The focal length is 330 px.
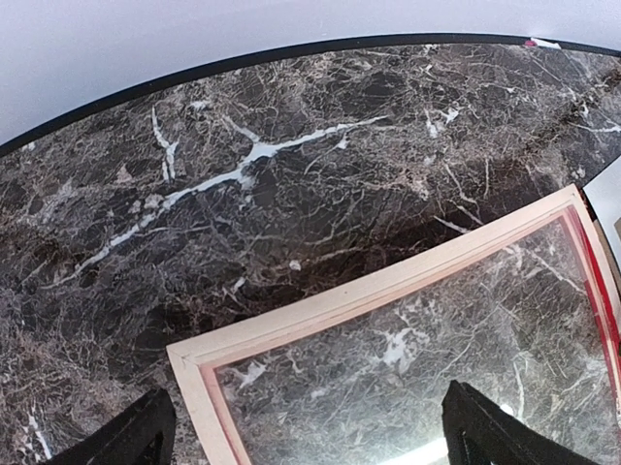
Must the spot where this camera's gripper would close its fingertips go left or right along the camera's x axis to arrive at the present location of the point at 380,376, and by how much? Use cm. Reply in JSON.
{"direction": "right", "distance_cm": 4.6}

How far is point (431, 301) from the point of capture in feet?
0.674

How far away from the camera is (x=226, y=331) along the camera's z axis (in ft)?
0.572

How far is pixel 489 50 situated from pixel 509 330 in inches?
11.29

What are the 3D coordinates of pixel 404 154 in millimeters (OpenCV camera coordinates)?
(76, -59, 236)

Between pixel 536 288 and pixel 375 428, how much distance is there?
16.0 cm

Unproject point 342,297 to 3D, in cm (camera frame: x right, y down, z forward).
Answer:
(2.3, 3.6, 18.6)

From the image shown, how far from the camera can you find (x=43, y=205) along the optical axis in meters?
0.209

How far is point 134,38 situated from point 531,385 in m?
0.407

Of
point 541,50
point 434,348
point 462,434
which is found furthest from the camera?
point 541,50

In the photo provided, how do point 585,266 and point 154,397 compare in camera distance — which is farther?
point 585,266

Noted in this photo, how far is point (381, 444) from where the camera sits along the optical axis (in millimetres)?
178

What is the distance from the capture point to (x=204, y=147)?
228 millimetres

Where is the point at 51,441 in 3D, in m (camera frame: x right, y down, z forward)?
(-0.181, 0.150, 0.160)

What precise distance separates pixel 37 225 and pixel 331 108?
0.821 feet

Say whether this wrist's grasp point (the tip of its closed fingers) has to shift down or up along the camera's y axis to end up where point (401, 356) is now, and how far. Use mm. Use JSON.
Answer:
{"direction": "down", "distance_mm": 24}

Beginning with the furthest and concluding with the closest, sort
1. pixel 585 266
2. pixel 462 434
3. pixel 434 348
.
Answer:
pixel 585 266
pixel 434 348
pixel 462 434

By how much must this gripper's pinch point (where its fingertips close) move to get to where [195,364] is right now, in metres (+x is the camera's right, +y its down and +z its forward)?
(-0.061, 0.018, 0.076)

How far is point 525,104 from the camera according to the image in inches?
10.45

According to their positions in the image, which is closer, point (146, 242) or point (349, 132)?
point (146, 242)

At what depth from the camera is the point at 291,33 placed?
0.262 meters

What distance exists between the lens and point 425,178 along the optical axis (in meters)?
0.231

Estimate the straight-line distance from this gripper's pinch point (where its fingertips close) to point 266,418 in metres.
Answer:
0.107

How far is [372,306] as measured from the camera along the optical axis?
20.2cm

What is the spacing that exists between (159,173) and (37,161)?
12.8 cm

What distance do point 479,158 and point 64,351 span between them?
34.6cm

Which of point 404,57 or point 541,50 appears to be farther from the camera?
point 541,50
